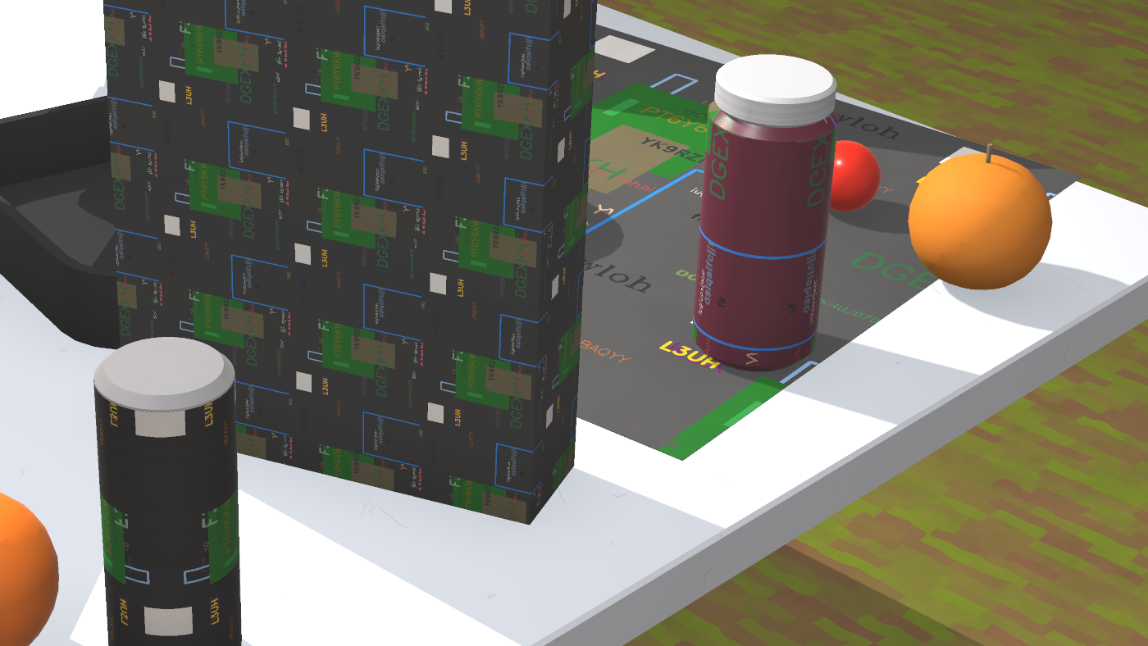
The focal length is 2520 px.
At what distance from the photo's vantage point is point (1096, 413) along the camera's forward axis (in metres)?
2.46

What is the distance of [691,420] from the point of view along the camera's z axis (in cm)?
120.0

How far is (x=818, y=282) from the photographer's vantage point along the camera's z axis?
1.23 meters

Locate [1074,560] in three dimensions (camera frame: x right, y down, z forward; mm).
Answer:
(442, 210, 2228)

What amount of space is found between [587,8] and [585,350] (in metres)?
0.26

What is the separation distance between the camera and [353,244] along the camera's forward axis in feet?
3.55

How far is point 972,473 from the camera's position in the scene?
7.711ft

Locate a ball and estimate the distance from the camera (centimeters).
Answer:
(854, 177), 138.3 centimeters

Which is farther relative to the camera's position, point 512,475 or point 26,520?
point 512,475

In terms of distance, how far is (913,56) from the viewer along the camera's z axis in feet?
10.65

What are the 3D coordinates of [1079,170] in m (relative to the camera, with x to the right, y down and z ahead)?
(0.593, -0.178, 2.958)

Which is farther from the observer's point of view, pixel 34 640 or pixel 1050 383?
pixel 1050 383

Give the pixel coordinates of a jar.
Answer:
(764, 211)

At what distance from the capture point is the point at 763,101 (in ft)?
3.85

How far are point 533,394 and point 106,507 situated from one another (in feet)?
0.66

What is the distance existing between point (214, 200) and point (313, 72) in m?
0.09

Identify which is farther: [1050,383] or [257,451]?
[1050,383]

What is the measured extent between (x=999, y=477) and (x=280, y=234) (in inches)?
53.89

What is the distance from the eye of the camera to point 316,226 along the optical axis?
1.08 m
